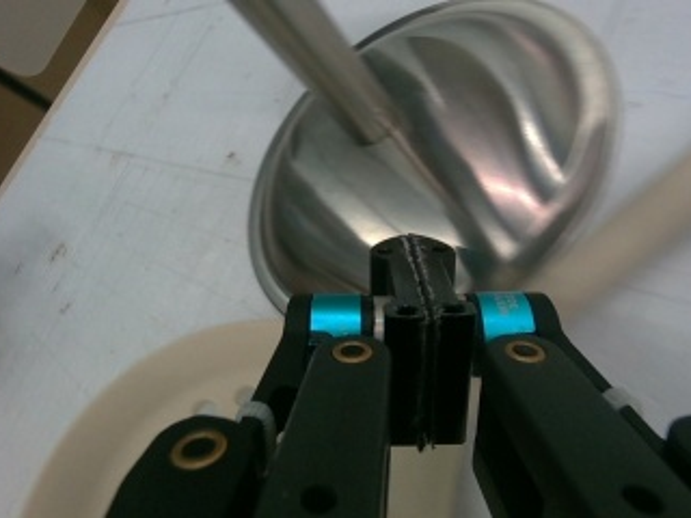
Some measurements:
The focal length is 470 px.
- How far from the camera would you say point (113, 348) is? Tell me briefly.
- The depth is 22.8cm.
- Estimate the distance between the camera and point (601, 333). Tell me briefly.
- Roughly 11.3cm from the viewpoint.
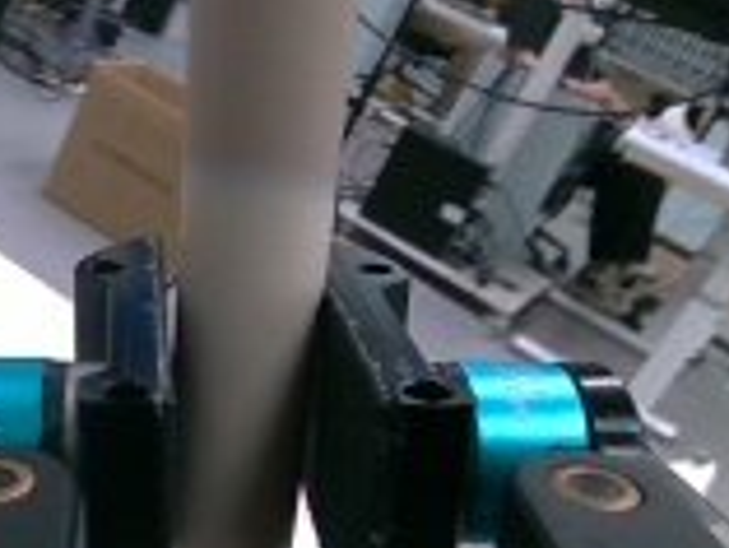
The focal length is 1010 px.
- How far from the camera would you say point (712, 276) is? Tell me briefly.
- The depth is 332.4cm.
- Estimate the distance between the camera and point (146, 229). Tell me briefly.
- Roughly 234.1cm from the viewpoint.
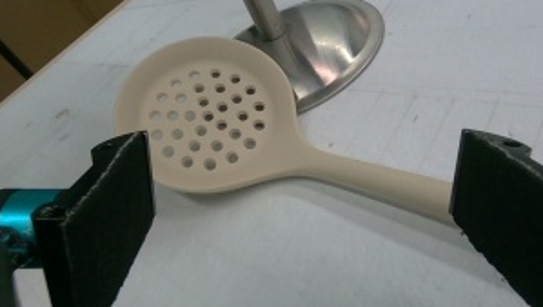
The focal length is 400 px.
- How far from the camera would you say point (440, 2) is? Tell me briefly.
- The depth is 25.3cm.
- Estimate the distance between the camera and point (2, 233). Tell me briefly.
- Roughly 7.0cm from the viewpoint.
